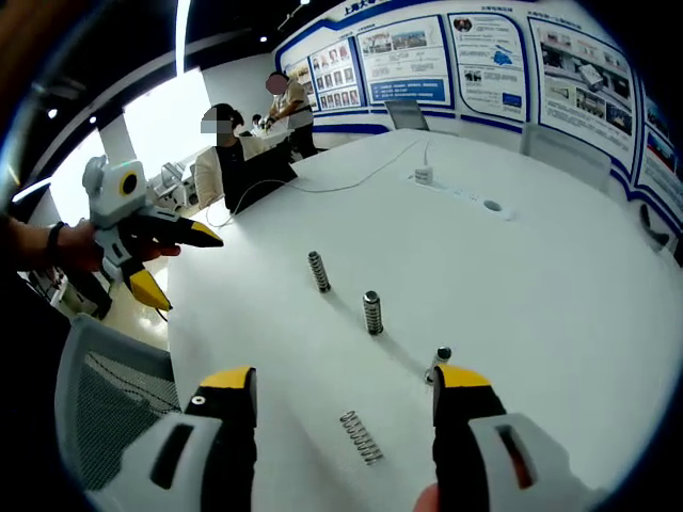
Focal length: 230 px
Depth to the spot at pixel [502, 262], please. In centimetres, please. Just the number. 25.8
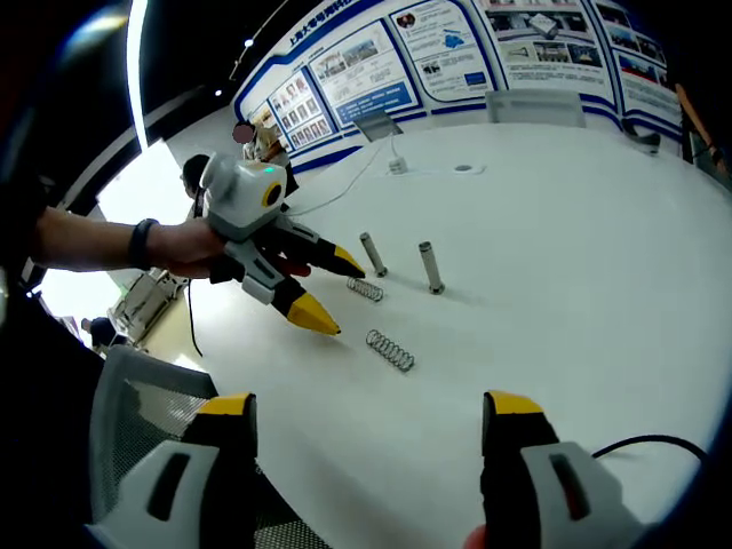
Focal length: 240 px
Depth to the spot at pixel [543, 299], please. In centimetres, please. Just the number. 18.0
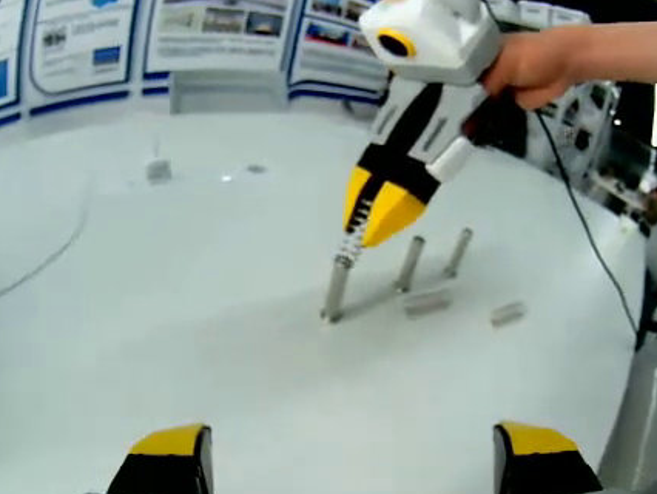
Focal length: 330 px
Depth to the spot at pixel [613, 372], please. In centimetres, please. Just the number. 24.3
